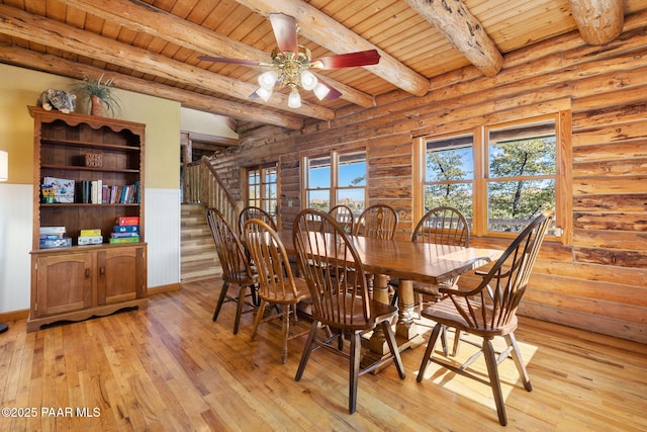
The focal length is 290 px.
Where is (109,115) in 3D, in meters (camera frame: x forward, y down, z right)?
(3.69, -1.26, -2.69)

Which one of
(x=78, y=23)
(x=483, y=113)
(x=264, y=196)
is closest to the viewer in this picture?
(x=78, y=23)

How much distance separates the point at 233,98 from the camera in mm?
4512

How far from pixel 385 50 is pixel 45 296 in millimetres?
4184

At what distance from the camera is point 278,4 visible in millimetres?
2072

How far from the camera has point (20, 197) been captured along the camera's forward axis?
3168 millimetres

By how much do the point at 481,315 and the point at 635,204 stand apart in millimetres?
1978

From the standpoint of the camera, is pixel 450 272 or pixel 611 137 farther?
pixel 611 137

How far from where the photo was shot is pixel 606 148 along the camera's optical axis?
2.62 meters

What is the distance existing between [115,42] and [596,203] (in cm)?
479

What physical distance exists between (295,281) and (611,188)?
9.54 ft

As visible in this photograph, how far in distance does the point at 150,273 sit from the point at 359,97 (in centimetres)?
376

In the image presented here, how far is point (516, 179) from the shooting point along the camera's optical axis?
3.17 meters

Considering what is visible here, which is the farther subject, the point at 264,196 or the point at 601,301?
the point at 264,196

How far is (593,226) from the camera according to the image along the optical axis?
8.82ft

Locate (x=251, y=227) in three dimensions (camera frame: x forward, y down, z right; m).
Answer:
(2.28, 0.09, -0.56)

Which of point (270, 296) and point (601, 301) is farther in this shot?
point (601, 301)

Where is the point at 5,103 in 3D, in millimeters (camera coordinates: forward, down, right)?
(3104, -1187, -3364)

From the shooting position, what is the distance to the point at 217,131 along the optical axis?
274 inches

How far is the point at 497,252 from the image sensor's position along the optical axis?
7.10 feet

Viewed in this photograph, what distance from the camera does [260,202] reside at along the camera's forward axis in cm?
673

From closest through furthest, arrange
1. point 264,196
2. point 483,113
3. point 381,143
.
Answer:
point 483,113, point 381,143, point 264,196

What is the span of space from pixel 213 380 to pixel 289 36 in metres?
2.32
